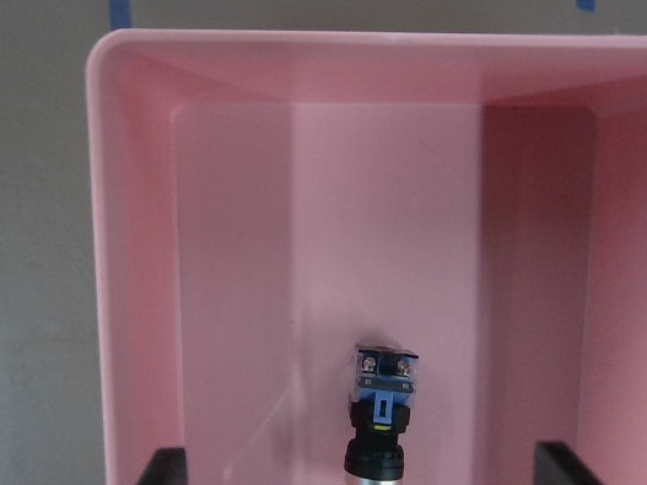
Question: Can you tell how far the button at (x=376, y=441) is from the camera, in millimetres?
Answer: roughly 266 mm

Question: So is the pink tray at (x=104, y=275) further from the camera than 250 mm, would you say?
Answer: no

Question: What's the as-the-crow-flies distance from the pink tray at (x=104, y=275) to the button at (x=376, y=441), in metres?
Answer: roughly 0.149 m

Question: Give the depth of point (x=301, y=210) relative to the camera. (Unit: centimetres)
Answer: roughly 28.9 cm

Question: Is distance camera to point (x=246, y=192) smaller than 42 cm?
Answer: yes

